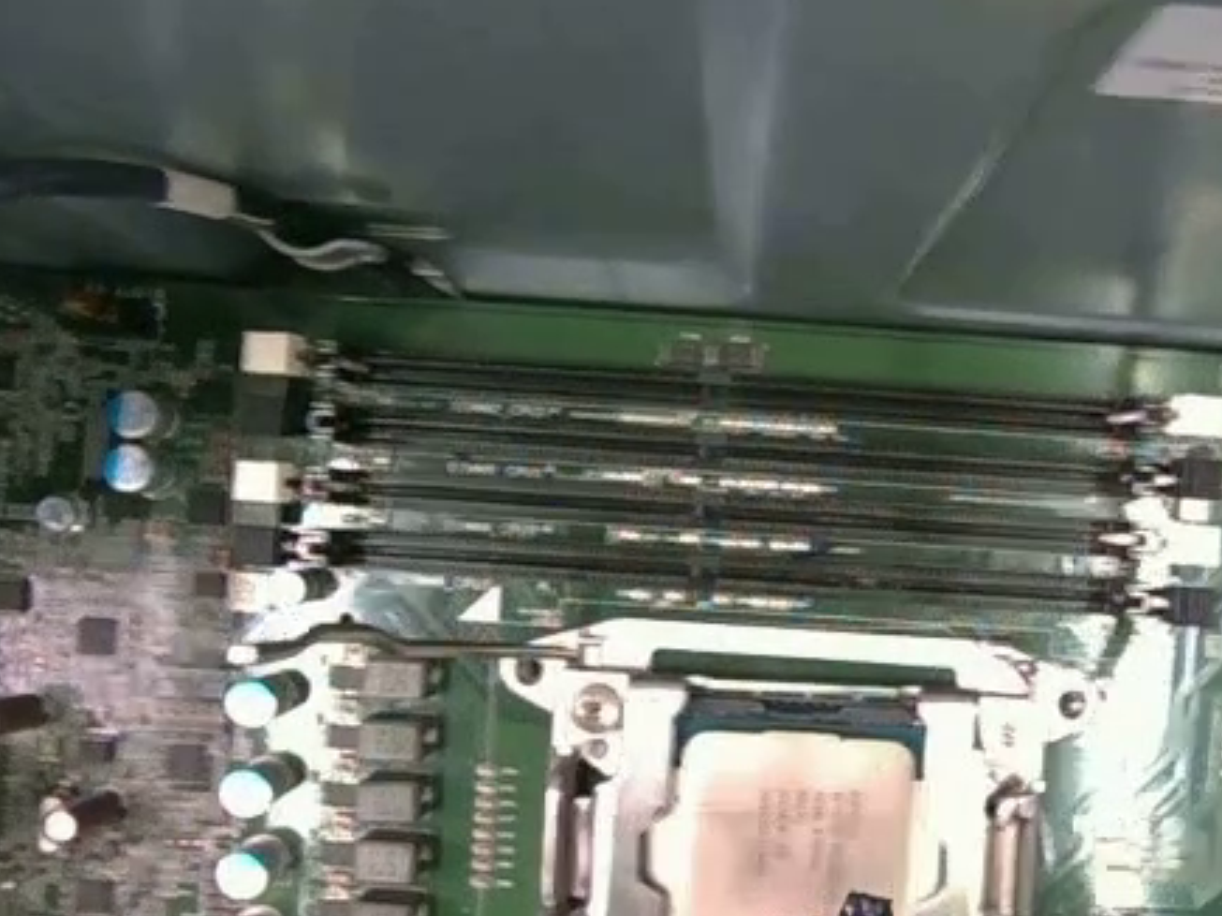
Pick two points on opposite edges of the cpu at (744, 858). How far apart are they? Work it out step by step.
Real size ≈ 4.4 cm
Opposite edges: (650, 858), (908, 858)
Size in pixels = 908 − 650 = 258 px
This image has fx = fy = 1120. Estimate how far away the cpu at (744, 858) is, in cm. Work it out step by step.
Distance from the camera = focal length × real size / size in pixels = 1120 × 4.4 / 258 = 19.1 cm
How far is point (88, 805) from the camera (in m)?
0.186
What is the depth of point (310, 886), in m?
0.194
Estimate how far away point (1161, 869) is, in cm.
19.8
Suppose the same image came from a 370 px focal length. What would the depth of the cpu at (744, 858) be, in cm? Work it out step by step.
Distance from the camera = focal length × real size / size in pixels = 370 × 4.4 / 258 = 6.3 cm
